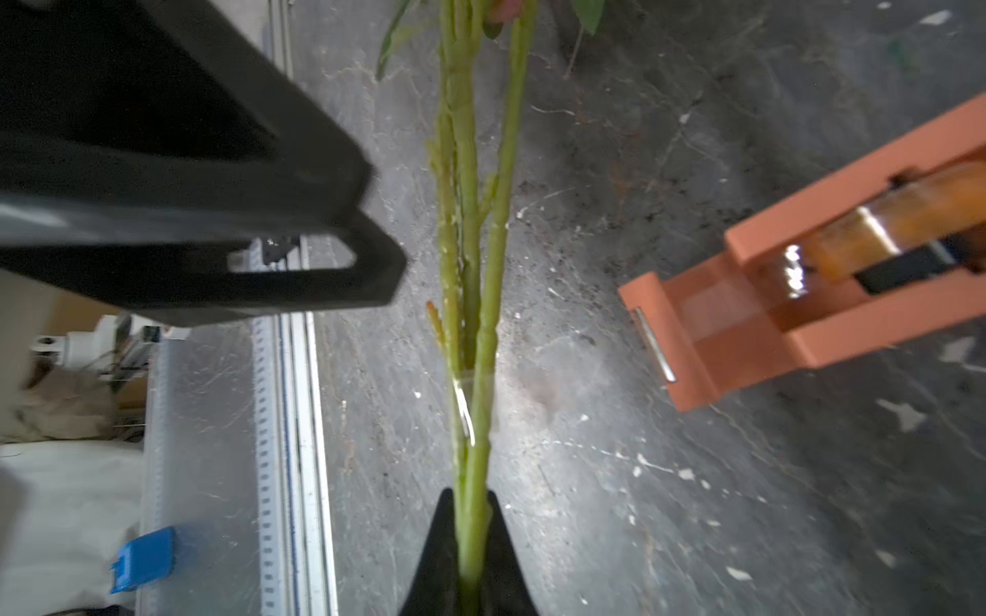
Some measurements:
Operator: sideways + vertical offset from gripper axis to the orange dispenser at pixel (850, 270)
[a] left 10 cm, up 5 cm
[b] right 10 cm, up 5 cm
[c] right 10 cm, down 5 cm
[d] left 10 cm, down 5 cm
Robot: b
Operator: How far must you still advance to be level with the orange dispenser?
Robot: 3 cm.
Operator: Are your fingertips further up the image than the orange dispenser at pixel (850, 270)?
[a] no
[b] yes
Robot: a
